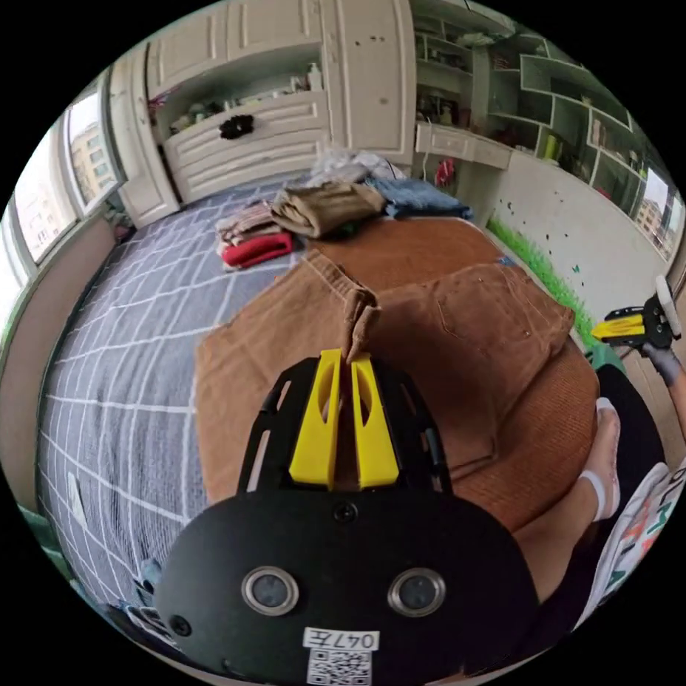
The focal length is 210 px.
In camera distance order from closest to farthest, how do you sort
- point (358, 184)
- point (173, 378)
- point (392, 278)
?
point (173, 378) → point (392, 278) → point (358, 184)

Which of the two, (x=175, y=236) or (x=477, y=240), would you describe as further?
(x=175, y=236)

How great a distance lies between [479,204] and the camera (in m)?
2.372

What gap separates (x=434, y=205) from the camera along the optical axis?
1058 millimetres

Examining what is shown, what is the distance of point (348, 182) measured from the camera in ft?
3.628

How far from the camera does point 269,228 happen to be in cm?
92.2

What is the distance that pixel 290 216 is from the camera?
2.905ft

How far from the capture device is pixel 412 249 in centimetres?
88.4

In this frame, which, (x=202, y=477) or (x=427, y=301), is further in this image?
(x=427, y=301)

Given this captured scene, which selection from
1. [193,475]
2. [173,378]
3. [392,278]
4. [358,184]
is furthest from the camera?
[358,184]

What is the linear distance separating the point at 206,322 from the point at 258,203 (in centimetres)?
80.0

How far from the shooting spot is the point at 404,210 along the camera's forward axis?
41.36 inches

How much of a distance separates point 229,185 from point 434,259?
2.161m

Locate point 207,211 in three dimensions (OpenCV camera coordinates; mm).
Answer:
(-1292, -1268, 1513)

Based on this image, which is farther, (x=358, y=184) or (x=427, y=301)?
(x=358, y=184)

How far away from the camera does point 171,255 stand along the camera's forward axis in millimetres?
1102

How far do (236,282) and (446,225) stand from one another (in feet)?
3.840

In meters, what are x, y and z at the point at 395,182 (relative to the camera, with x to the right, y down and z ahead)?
(0.369, -1.155, 1.213)

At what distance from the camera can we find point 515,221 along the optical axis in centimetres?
185.5

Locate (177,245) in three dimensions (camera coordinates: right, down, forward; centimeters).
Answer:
(-124.8, -75.3, 118.4)

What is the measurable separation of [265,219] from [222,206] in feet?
3.853

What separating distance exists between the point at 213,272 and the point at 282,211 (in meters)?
0.455

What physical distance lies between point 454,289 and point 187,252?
153.2cm
